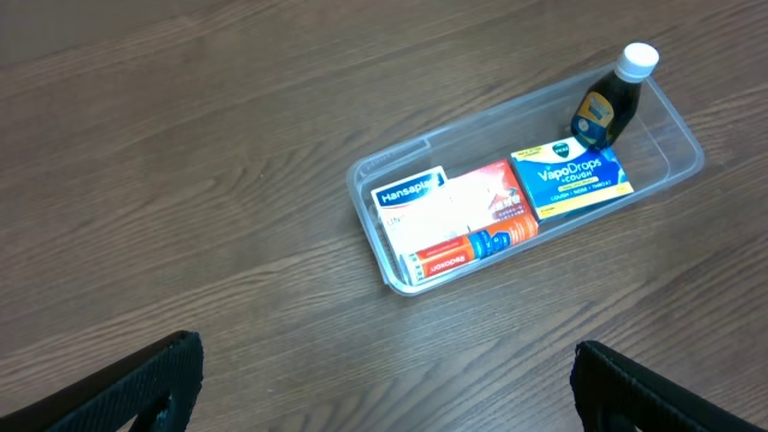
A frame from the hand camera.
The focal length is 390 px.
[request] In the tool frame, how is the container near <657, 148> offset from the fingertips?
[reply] 27.8 centimeters to the right, 3.8 centimeters down, 31.6 centimeters forward
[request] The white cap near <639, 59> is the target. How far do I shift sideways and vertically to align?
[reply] 22.3 centimeters to the right, 4.7 centimeters up
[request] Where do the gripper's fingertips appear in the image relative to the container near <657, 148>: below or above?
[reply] below
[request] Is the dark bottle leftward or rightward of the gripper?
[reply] right
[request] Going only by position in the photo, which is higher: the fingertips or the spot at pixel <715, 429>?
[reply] the fingertips
